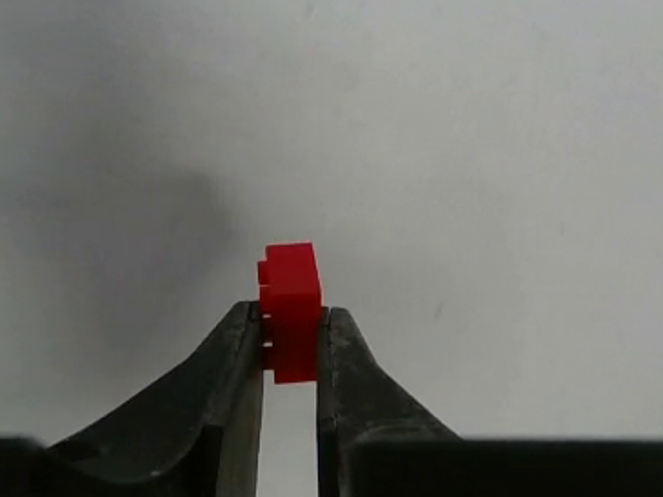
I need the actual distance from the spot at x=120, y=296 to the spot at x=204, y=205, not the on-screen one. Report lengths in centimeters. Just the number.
3.5
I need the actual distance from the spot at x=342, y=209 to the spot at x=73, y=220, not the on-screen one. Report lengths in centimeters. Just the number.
7.2
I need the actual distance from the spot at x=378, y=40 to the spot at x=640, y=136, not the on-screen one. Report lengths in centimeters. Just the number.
9.2
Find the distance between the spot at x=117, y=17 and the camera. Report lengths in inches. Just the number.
6.3
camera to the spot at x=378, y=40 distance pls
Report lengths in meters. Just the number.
0.179
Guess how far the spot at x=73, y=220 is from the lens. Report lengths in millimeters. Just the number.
179
